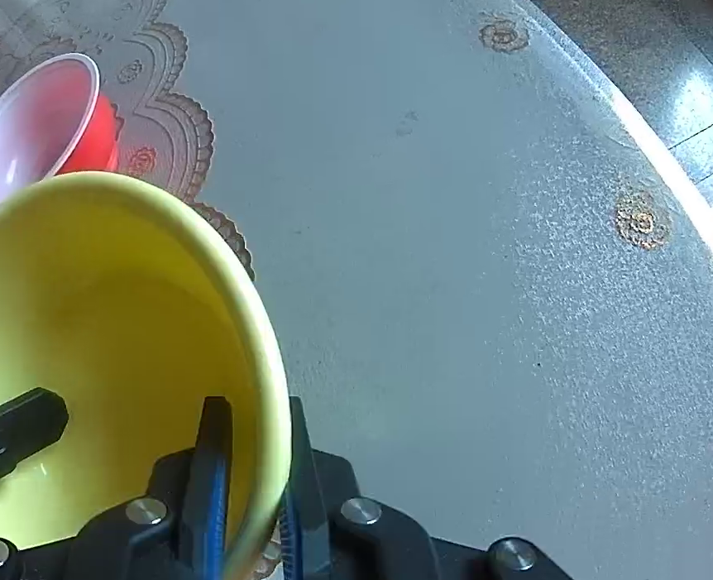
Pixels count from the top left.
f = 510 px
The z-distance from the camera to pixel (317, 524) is 3 inches.
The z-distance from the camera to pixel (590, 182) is 8 inches.
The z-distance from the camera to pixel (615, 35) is 46 inches.
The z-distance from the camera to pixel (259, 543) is 3 inches.
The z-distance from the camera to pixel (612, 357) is 7 inches.
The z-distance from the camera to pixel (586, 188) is 8 inches.
